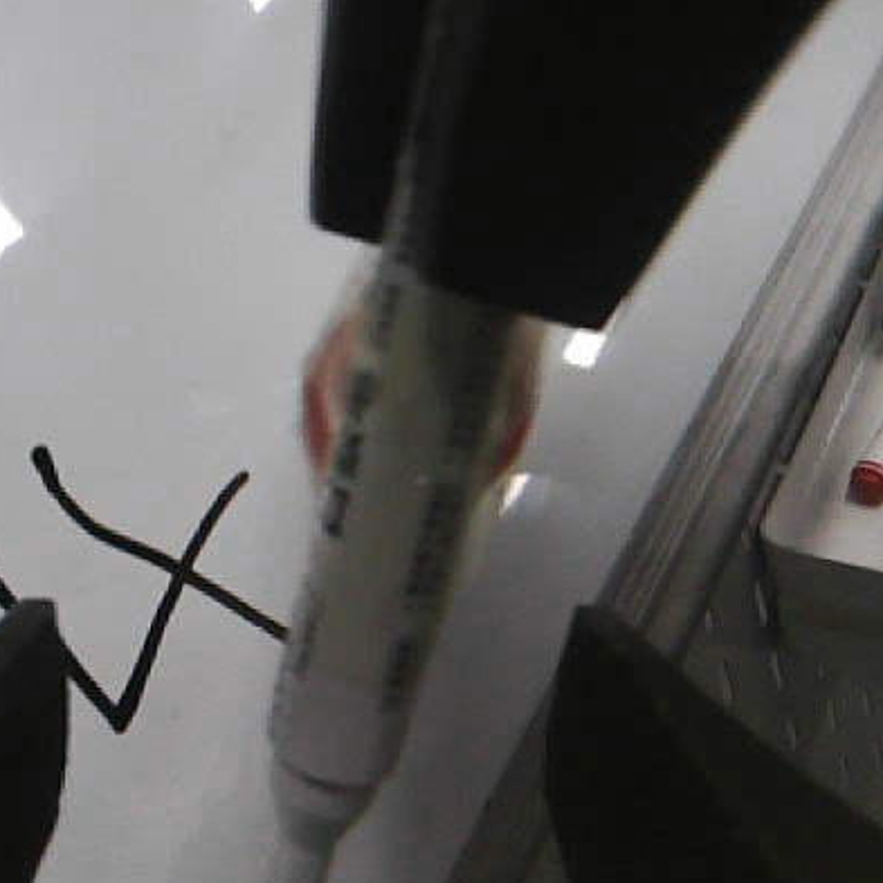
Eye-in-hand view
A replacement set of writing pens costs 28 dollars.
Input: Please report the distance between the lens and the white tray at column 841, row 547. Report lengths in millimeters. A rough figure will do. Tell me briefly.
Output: 424 mm from the camera.
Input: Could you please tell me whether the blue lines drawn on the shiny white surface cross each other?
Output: They cross, but they're black.
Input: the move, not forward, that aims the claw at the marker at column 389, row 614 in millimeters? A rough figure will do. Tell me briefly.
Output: It needs 9 mm right and 6 mm up.
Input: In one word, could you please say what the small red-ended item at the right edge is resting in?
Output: Tray
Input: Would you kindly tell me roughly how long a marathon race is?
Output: About 42.2 kilometres
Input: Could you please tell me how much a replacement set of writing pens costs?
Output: 28 dollars
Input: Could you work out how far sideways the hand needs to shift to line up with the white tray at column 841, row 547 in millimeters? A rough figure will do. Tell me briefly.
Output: Roughly 205 mm right.
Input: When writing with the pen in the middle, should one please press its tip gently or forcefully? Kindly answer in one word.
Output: Gently
